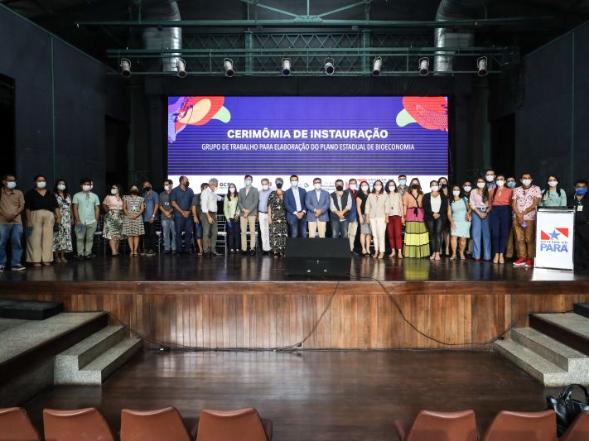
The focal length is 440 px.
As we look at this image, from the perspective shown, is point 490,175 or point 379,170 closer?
point 490,175

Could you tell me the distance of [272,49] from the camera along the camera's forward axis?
8155 millimetres

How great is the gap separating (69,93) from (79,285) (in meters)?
4.97

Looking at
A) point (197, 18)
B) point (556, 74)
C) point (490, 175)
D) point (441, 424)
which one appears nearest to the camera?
point (441, 424)

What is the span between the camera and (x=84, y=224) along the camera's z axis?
7.08m

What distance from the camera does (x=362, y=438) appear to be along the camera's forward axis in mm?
2768

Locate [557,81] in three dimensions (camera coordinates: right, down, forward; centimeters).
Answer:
(481, -255, 806)

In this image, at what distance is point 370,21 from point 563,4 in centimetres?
380

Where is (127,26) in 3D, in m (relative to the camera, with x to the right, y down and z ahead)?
(-3.47, -4.04, 9.13)

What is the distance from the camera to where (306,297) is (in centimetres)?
459

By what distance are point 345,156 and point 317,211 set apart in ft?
9.26

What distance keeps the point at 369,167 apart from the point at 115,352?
22.6ft

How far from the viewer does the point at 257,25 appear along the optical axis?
25.9 feet

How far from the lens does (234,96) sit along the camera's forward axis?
9525 millimetres

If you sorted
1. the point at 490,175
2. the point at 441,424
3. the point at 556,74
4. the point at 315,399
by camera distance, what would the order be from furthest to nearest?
1. the point at 556,74
2. the point at 490,175
3. the point at 315,399
4. the point at 441,424

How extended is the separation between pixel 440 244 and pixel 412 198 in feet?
2.89

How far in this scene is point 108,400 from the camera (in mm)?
3401

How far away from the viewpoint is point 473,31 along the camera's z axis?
8900 millimetres

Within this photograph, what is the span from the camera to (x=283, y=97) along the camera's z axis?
962cm

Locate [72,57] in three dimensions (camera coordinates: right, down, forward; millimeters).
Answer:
(-4125, -3032, 8129)

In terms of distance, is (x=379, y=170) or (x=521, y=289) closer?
(x=521, y=289)

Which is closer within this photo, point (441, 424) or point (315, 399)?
point (441, 424)

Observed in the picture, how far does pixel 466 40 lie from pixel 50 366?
905 cm
